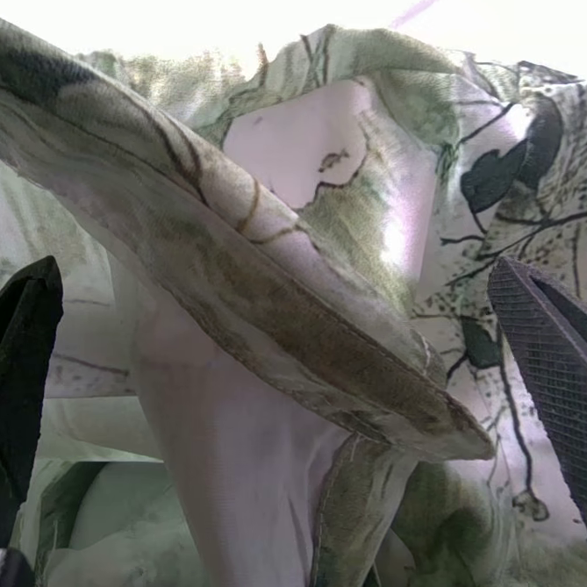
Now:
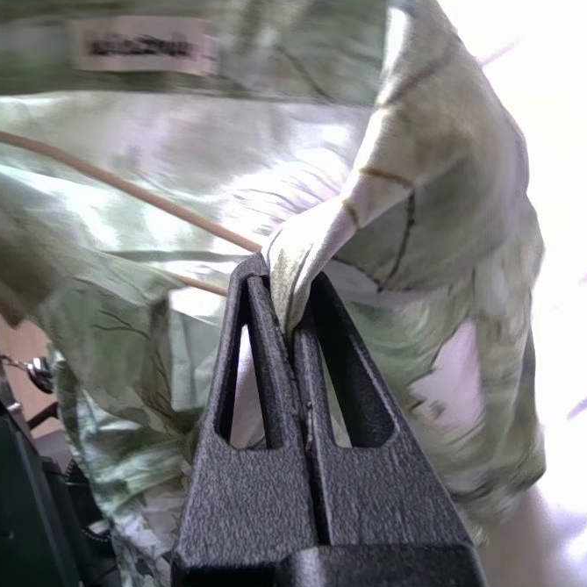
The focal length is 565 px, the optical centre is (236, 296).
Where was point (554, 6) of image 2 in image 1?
out of view
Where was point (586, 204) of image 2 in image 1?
out of view
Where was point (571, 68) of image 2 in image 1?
out of view
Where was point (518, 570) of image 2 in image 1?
out of view
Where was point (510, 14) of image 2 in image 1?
out of view
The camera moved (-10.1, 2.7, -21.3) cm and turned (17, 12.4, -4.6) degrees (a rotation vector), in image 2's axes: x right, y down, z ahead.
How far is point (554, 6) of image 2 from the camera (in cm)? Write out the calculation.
Same point in image 1: out of view, so can't triangulate
Depth by eye ≈ 46.8 cm
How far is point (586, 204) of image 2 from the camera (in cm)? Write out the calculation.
Same point in image 1: out of view, so can't triangulate
Depth by eye ≈ 40.5 cm
